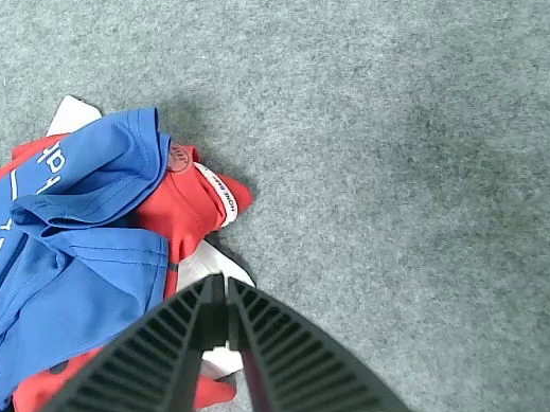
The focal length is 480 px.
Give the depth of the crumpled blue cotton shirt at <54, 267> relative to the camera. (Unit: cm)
27.6 centimeters

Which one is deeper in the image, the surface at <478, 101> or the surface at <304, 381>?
the surface at <478, 101>

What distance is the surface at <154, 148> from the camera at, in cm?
28.4 centimeters

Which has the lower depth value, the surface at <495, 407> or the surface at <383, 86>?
the surface at <495, 407>

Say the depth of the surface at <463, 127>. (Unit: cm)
30.1 centimeters

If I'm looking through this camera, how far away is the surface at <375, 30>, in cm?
32.5 centimeters

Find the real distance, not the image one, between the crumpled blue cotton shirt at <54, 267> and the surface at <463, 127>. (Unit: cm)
26.1 centimeters

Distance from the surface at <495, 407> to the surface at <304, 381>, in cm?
22.9 centimeters

